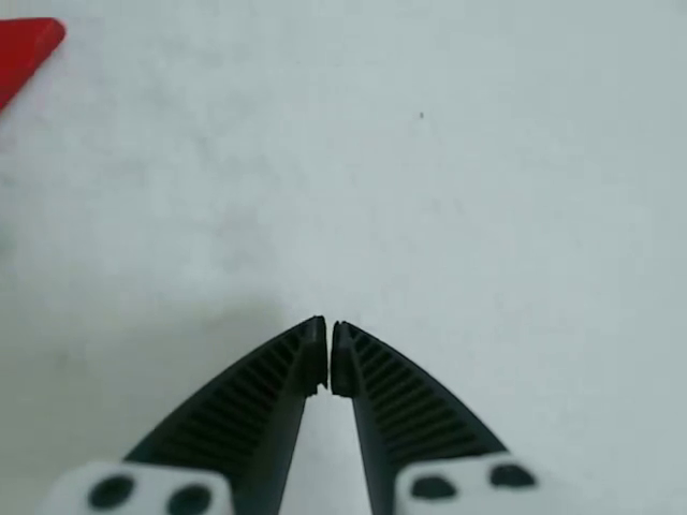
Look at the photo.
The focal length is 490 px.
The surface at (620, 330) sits 16.5 cm from the camera.
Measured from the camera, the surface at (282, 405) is 9.7 cm away.
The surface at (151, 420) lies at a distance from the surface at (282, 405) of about 6.4 cm.
